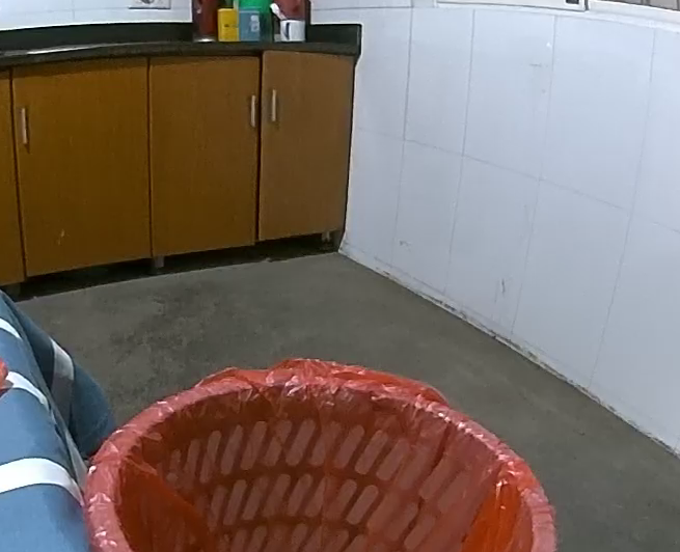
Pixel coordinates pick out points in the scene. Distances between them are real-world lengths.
### How distant is the spot at pixel (321, 457) from the spot at pixel (628, 216)?
1.23 m

### what depth is the spot at pixel (628, 216) at
1.45 m

### what is distance between the spot at pixel (93, 401) and the spot at pixel (186, 150)
1.31 m

### distance camera the spot at pixel (112, 328)
1.69 m

### closer one? the spot at pixel (274, 213) / the spot at pixel (321, 457)
The spot at pixel (321, 457)

### Depth reading at the spot at pixel (93, 401)?
0.82 m

### Estimate the real-world distance between the spot at pixel (620, 225) and the spot at pixel (274, 213).
1.20 m

### Compare the depth of the spot at pixel (186, 150) and the spot at pixel (620, 225); which is closer to the camera?
The spot at pixel (620, 225)

